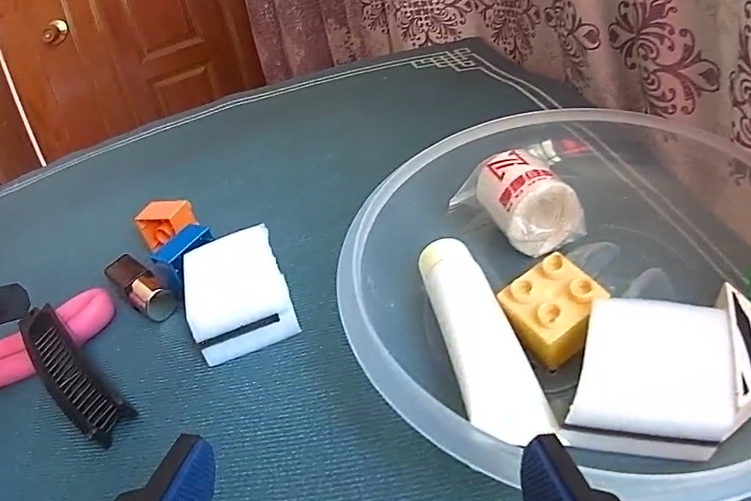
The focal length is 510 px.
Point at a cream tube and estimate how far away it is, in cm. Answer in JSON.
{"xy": [498, 383], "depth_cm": 16.0}
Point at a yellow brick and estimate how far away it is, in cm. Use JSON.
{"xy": [549, 300], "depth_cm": 17.8}
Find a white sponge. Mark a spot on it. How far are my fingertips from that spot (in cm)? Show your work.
Where the fingertips would meet: at (373, 449), depth: about 12.9 cm
White sponge: at (235, 292), depth: about 21.7 cm
Ahead = object depth - fingertip depth = 21.7 - 12.9 = 8.8 cm
Right of the fingertips: about -5.9 cm
Down from the fingertips: about -4.3 cm
Straight-line distance = sqrt(ahead^2 + right^2 + down^2) = sqrt(8.8^2 + (-5.9)^2 + (-4.3)^2) = 11.4 cm
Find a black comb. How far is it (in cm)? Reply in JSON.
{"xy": [78, 390], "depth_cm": 20.7}
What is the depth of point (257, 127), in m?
0.46
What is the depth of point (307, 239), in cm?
28.6
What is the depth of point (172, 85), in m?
1.25
